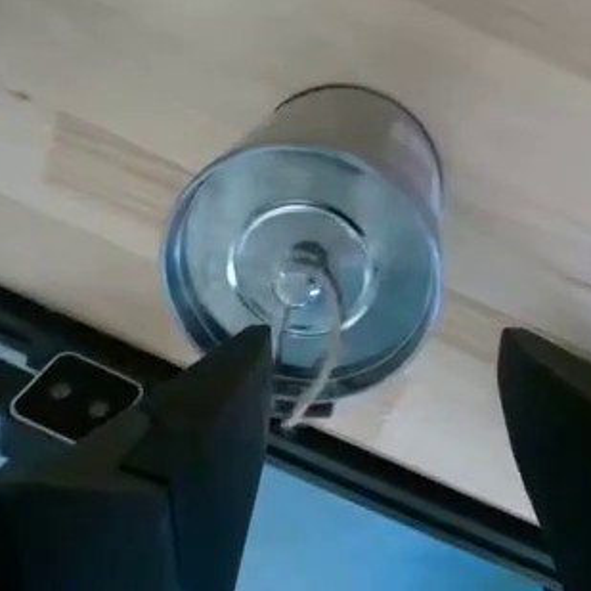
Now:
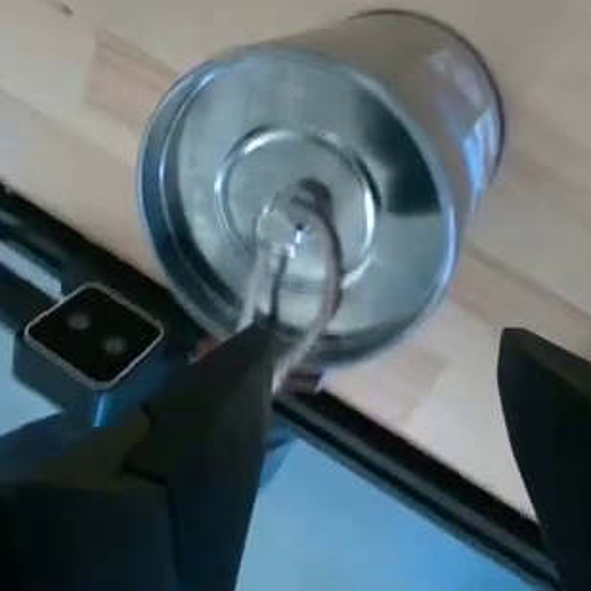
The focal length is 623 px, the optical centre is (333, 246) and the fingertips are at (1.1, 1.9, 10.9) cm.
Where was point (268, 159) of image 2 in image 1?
[275, 230]
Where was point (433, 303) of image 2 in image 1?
[428, 330]
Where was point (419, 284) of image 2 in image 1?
[411, 316]
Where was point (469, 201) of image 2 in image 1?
[441, 244]
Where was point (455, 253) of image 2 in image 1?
[441, 287]
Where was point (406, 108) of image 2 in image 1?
[390, 178]
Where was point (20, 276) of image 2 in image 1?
out of view
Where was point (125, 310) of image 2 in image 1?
[105, 374]
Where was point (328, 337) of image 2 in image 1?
[338, 374]
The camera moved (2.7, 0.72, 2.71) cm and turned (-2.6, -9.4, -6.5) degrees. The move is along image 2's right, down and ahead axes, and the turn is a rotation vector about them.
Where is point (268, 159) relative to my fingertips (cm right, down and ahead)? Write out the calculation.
In image 1: (275, 230)
Lens distortion: small
Corrected for the turn = (275, 230) rotated by (2.6, 9.4, 6.5) degrees = (381, 201)
Shift in x = 381 - 268 = 113 px
Pixels from centre = 381 - 333 = 48 px
Depth = (focal length × move right - pixels from centre × move ahead) / shift = (623 × 2.7 - 48 × 2.71) / 113 = (1682.1 - 130.08) / 113 = 1552.02 / 113 = 13.7 cm
Right of the camera = (x - centre x) × depth / focal length = (268 - 333) × 13.7 / 623 = -1.4 cm
Down from the camera = (y - centre y) × depth / focal length = (159 - 246) × 13.7 / 623 = -1.9 cm
Offset = (right, down, depth) - fingertips = (-1.4, -1.9, 13.7) - (1.1, 1.9, 10.9) = (-2.5, -3.8, 2.8) cm
Is that point where the fingertips would close? no
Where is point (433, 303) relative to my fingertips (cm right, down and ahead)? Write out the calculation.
In image 1: (428, 330)
Lens distortion: small
Corrected for the turn = (428, 330) rotated by (2.6, 9.4, 6.5) degrees = (526, 320)
Shift in x = 526 - 433 = 93 px
Pixels from centre = 526 - 333 = 193 px
Depth = (focal length × move right - pixels from centre × move ahead) / shift = (623 × 2.7 - 193 × 2.71) / 93 = (1682.1 - 523.03) / 93 = 1159.07 / 93 = 12.5 cm
Right of the camera = (x - centre x) × depth / focal length = (433 - 333) × 12.5 / 623 = 2.0 cm
Down from the camera = (y - centre y) × depth / focal length = (303 - 246) × 12.5 / 623 = 1.1 cm
Offset = (right, down, depth) - fingertips = (2.0, 1.1, 12.5) - (1.1, 1.9, 10.9) = (0.9, -0.8, 1.6) cm
Is that point where the fingertips would close? no
